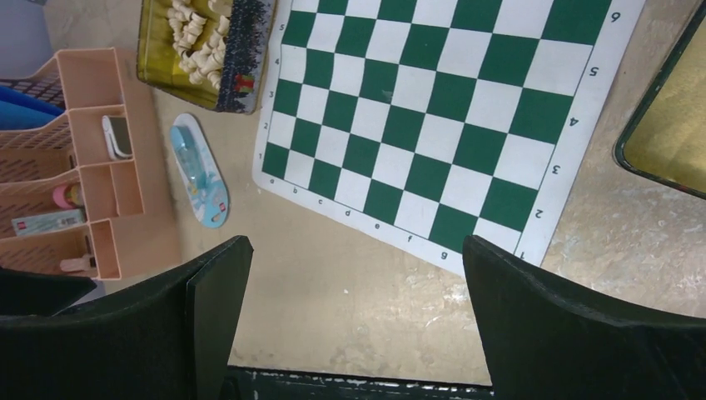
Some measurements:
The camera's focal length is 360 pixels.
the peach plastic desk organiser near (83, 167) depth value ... 499 mm
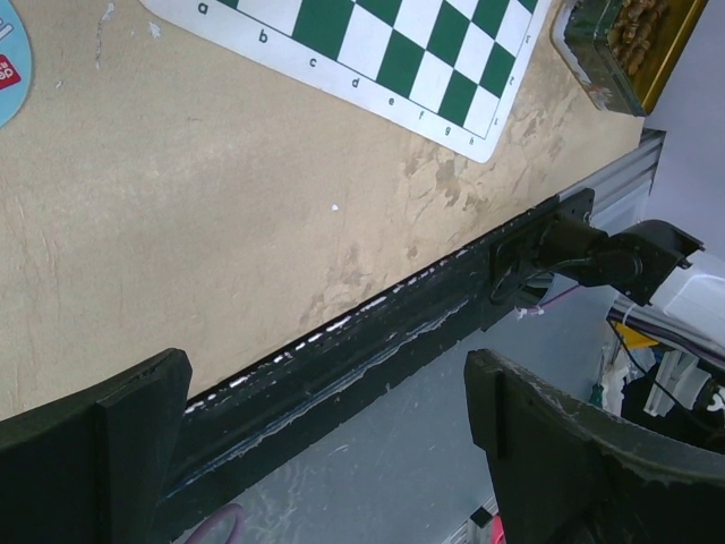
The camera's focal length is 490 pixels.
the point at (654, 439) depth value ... 81 mm
